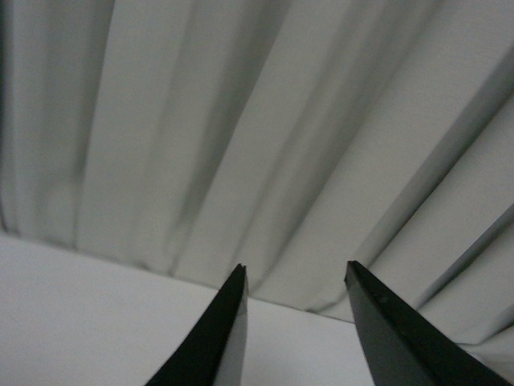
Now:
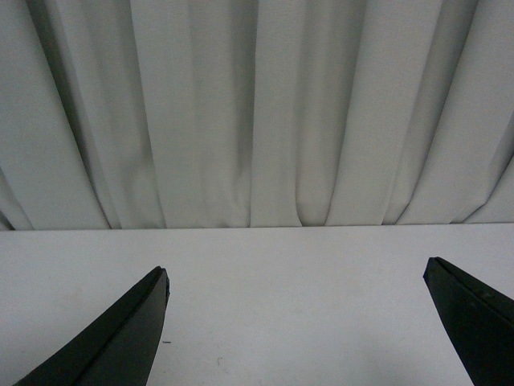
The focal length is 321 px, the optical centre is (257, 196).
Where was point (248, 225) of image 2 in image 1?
[170, 274]
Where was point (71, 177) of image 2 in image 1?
out of view
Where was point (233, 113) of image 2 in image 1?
[193, 168]
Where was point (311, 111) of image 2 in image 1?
[275, 194]
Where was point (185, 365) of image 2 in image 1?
out of view
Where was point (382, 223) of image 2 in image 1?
[307, 309]
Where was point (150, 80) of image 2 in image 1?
[108, 103]
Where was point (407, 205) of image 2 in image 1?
[334, 300]
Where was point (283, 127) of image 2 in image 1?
[241, 200]
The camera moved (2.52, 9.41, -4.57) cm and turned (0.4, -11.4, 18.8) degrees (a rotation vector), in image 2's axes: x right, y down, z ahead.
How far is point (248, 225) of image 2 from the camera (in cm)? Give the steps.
Match in image 1: (170, 274)
Lens distortion: small
With the camera's turn undone = (170, 274) rotated by (-0.4, 11.4, -18.8) degrees = (264, 287)
Shift in y = 287 − 225 = 62 px
Pixels from centre = 287 − 196 = 91 px
Depth = (focal length × move down − pixels from centre × move ahead) ÷ shift = (321 × 9.41 − 91 × (-4.57)) ÷ 62 = (3020.61 − (-415.87)) ÷ 62 = 3436.48 ÷ 62 = 55.4 cm
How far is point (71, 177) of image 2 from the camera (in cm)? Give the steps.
Match in image 1: out of view, so can't triangulate
Depth ≈ 48.9 cm
